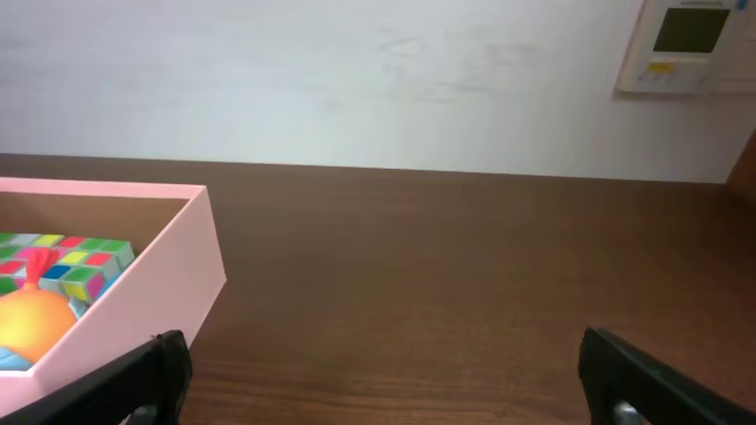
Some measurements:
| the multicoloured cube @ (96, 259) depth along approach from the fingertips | 7.3 in |
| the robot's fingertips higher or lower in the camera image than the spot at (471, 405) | higher |
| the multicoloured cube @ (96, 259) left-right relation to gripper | left |
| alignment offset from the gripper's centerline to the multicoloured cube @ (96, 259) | 8.8 in left and 3.5 in down |
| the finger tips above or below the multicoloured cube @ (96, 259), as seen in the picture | below |
